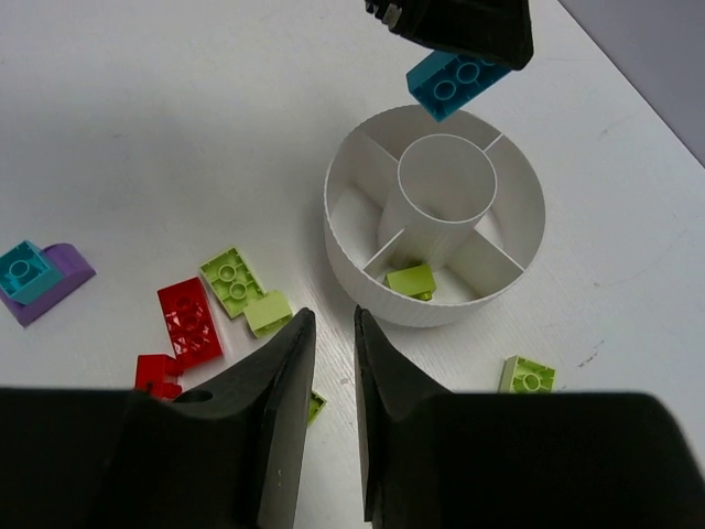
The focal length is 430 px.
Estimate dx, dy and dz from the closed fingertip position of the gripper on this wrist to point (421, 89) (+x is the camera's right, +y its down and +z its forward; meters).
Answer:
(0.047, -0.124, 0.106)

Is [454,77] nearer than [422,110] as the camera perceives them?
Yes

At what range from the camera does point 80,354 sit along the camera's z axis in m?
0.322

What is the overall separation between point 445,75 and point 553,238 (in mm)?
206

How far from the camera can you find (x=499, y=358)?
34.5cm

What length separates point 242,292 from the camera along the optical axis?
33.9 centimetres

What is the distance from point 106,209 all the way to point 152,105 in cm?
11.3

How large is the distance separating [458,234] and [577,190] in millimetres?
208

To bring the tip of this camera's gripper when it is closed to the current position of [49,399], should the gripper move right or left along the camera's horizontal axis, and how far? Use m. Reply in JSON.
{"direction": "left", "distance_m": 0.018}

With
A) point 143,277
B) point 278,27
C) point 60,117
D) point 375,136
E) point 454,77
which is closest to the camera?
point 454,77

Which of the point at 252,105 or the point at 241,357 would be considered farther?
the point at 252,105

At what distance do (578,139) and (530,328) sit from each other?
0.206 meters

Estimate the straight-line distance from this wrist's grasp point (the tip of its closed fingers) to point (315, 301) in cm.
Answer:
20.2

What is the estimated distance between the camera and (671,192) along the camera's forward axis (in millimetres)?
412

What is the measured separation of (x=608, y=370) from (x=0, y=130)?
1.849ft

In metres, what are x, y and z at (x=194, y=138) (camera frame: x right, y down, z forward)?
(-0.145, -0.121, 0.393)

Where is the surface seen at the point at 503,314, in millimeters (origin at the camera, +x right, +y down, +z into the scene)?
(126, 36, 358)

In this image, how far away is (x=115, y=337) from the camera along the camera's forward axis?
32.9 centimetres

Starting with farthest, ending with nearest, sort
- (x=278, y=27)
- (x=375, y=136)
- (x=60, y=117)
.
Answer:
(x=278, y=27) > (x=60, y=117) > (x=375, y=136)

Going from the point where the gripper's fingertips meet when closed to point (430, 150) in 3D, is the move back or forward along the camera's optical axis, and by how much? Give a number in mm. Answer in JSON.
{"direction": "forward", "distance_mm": 129}

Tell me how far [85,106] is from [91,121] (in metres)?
0.019

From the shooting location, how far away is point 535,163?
1.348 feet

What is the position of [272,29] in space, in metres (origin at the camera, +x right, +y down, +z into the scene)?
(-0.083, -0.251, 0.444)

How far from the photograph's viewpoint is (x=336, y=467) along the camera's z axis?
1.016 feet

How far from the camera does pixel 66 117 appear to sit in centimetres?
39.0

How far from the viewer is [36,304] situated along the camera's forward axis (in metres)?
0.317

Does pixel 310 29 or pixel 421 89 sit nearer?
pixel 421 89
